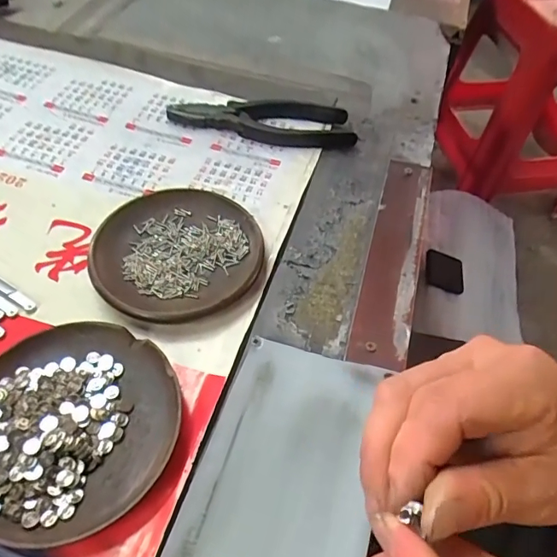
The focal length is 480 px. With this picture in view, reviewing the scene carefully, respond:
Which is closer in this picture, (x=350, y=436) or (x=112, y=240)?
(x=350, y=436)

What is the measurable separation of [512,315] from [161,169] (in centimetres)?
87.4

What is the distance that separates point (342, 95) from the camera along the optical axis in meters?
0.487

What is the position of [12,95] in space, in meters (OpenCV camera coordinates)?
(-0.249, -0.171, 0.454)

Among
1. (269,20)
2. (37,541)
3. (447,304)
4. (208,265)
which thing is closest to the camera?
(37,541)

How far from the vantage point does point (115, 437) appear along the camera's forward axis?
0.259 m

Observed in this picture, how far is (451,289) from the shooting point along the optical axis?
1.018 m

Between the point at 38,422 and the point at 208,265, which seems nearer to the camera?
the point at 38,422

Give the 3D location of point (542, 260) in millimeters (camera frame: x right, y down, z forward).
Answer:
(741, -52, 1349)

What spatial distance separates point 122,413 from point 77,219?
0.543 feet

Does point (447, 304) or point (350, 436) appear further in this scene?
point (447, 304)

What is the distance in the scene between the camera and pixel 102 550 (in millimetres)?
233

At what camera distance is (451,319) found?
999 mm

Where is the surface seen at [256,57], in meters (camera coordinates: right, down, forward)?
(-0.026, -0.262, 0.573)

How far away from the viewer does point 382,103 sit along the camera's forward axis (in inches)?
18.90

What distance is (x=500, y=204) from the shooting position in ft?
4.151

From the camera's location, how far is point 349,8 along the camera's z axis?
598mm

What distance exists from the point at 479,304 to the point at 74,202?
2.876 feet

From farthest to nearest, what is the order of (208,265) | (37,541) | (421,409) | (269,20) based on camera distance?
(269,20) → (208,265) → (37,541) → (421,409)

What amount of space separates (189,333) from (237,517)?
0.373 feet

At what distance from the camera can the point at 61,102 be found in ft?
1.485

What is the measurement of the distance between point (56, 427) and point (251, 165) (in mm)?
255

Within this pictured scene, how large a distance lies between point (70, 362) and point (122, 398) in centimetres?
3.8
